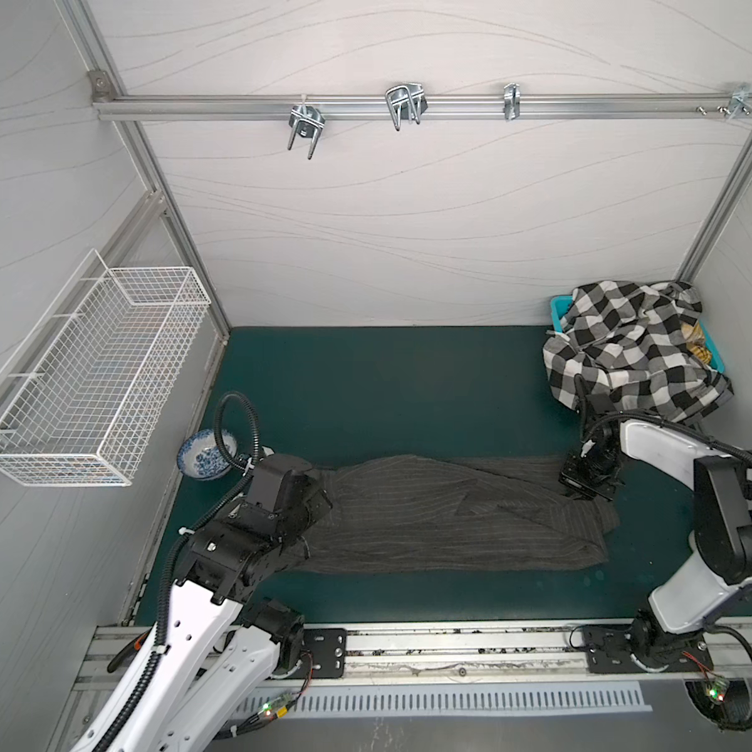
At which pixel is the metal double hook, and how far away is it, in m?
(407, 103), 0.791 m
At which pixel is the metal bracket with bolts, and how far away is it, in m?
(737, 102), 0.791 m
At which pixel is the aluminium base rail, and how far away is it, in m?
(469, 653), 0.763 m
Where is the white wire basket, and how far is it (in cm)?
(74, 407), 68.7 cm
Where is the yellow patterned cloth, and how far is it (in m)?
(690, 333), 1.082 m
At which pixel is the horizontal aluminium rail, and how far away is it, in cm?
(106, 106), 79.2 cm
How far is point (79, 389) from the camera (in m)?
0.705
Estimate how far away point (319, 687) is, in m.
0.730
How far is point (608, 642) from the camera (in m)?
0.757
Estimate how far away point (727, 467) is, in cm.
49.8
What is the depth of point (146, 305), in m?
0.830
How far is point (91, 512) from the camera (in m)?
0.746
